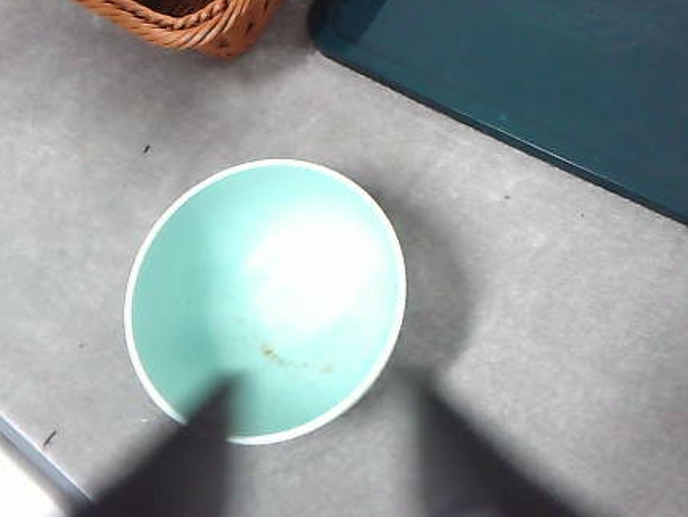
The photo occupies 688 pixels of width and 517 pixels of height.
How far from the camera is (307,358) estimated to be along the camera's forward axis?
0.338 metres

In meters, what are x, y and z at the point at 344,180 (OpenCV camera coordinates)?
(0.000, -0.034, 0.309)

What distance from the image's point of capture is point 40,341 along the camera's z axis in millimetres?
369

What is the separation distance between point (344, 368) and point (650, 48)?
0.700 feet

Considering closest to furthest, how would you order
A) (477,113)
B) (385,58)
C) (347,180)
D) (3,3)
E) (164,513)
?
(164,513), (347,180), (477,113), (385,58), (3,3)

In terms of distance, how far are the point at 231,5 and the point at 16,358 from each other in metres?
0.210

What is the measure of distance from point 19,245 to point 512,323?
26.4cm

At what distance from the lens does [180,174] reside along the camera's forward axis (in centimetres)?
38.5

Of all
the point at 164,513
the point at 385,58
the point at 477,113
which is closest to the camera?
the point at 164,513

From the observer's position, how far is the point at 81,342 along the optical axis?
0.364 meters

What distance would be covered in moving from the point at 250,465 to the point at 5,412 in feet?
0.434

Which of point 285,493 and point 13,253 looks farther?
point 13,253

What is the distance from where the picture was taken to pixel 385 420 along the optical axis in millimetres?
322

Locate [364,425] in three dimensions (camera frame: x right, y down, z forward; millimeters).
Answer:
(9, 74, 323)

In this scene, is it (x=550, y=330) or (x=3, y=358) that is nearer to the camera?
(x=550, y=330)

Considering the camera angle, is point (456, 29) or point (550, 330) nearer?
point (550, 330)

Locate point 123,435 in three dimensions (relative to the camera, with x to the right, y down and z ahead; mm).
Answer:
(-105, 84, 344)

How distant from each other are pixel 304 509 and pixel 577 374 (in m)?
0.131

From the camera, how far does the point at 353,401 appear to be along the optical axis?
29.5 cm

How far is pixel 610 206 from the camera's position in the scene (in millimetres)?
332

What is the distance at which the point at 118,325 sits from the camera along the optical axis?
1.192 feet

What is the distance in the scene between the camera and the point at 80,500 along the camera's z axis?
0.336 metres

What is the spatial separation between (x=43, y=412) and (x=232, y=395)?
106 millimetres
